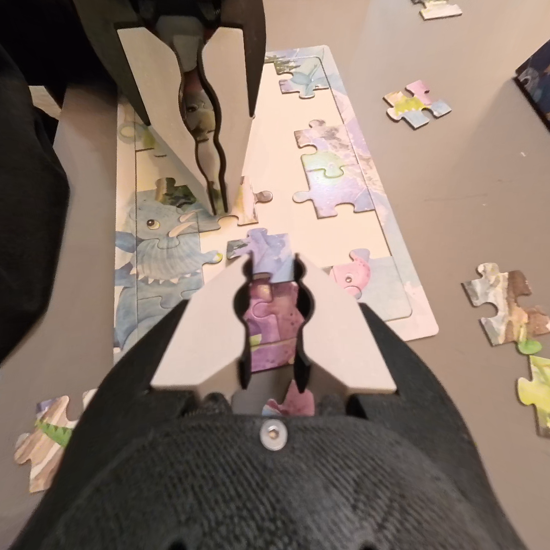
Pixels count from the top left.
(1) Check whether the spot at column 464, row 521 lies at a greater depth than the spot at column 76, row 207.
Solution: no
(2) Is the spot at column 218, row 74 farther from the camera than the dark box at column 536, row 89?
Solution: no
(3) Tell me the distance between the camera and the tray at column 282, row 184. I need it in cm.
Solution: 19.3 cm
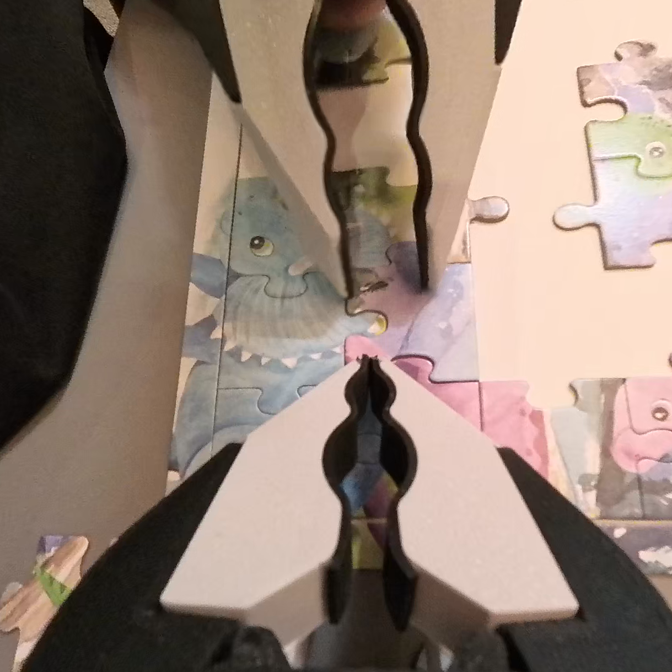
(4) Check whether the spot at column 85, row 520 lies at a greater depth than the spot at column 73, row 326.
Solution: no
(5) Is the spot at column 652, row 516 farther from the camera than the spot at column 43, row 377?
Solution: no
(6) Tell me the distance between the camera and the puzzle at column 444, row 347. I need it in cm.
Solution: 15.6 cm
